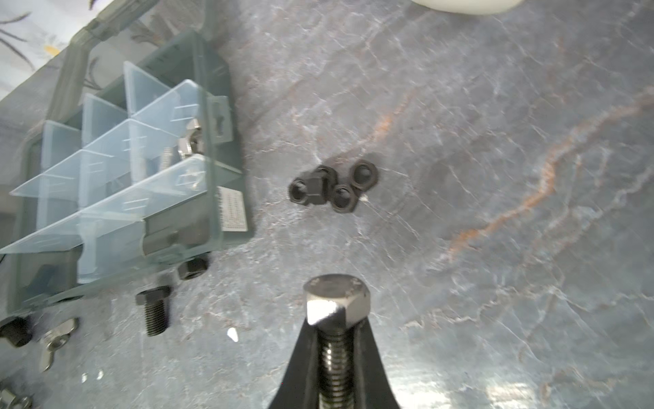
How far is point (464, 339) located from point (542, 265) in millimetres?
64

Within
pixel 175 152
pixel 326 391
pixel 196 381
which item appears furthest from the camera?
pixel 175 152

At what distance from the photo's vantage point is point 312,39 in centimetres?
22.7

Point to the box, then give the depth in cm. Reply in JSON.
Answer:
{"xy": [234, 169], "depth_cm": 21.1}

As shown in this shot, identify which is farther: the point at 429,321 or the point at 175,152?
the point at 175,152

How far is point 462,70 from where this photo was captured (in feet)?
0.573

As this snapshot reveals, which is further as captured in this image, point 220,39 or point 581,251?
point 220,39

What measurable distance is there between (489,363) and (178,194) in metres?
0.281

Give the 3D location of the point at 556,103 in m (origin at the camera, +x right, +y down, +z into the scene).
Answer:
(0.145, -0.057, 0.151)

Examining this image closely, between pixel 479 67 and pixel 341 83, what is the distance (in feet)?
0.353

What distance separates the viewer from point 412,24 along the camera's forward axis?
0.194 m

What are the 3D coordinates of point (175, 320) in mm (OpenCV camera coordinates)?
(-160, 117, 231)

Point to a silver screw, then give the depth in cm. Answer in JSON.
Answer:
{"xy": [338, 300], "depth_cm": 7.5}

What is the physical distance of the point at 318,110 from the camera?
212 millimetres

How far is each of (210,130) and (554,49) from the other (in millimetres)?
255

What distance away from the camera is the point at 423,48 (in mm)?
187

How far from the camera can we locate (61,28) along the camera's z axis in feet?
1.379

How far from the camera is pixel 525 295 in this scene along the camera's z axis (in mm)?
142

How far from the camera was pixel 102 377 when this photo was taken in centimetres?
25.5
